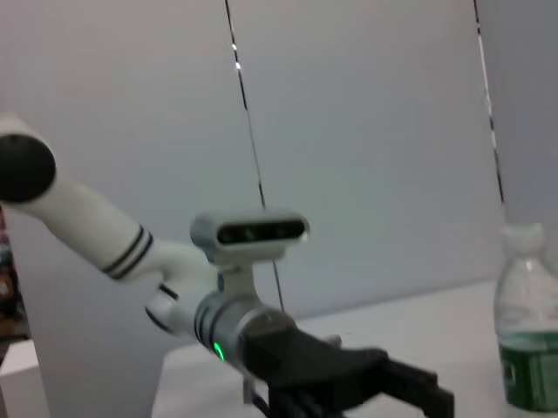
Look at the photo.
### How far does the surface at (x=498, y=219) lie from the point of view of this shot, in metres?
0.899 metres

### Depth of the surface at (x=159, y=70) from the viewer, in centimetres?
82.1 centimetres

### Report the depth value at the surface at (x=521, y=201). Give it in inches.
33.3 inches

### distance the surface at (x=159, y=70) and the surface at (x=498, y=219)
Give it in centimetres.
60.6 centimetres

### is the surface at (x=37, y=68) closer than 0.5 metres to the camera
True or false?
false

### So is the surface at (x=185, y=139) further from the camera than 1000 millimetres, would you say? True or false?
false

